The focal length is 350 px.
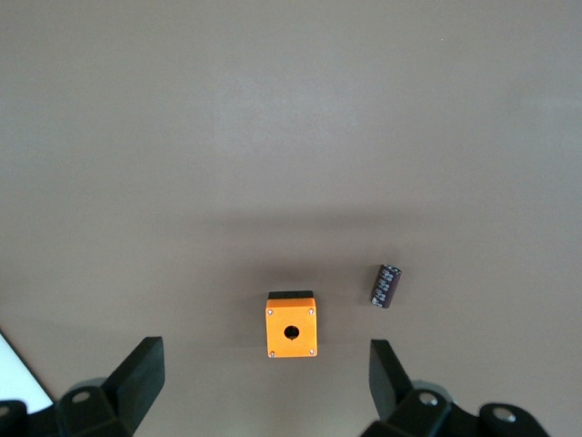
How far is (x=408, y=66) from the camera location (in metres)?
0.499

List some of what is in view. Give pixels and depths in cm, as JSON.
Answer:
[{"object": "orange cube box", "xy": [291, 325], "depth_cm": 50.4}, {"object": "black ribbed block", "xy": [386, 285], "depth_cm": 53.4}]

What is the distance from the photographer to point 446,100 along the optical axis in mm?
508

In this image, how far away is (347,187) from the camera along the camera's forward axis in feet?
1.737

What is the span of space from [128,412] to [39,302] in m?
0.568

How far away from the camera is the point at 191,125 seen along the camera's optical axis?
1.685 feet

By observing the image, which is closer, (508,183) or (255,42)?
(255,42)

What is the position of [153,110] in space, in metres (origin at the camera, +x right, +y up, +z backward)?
(-0.204, 0.159, -0.510)

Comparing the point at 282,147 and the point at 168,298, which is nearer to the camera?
the point at 282,147

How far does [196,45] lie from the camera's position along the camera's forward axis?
0.494 m

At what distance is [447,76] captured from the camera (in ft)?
1.646

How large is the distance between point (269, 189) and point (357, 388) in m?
0.363

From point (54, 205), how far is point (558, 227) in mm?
779

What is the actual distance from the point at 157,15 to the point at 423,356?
659mm

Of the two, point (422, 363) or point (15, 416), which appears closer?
point (15, 416)

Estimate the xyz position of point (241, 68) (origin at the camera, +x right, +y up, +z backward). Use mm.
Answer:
(-74, 215, -500)

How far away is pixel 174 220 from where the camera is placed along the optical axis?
0.538 metres

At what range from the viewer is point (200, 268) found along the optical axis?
0.552 metres
